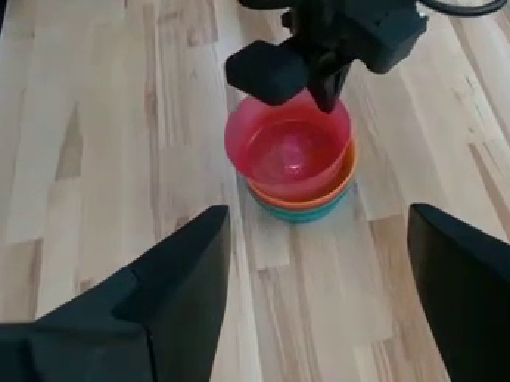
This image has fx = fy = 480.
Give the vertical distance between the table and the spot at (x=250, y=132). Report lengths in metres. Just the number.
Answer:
0.101
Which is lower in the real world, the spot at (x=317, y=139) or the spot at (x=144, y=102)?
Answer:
spot at (x=144, y=102)
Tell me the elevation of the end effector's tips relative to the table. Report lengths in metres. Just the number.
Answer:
0.388
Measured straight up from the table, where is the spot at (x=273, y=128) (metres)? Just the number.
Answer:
0.093
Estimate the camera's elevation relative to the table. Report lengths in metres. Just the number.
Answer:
0.491
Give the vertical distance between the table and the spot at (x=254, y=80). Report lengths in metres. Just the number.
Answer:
0.204
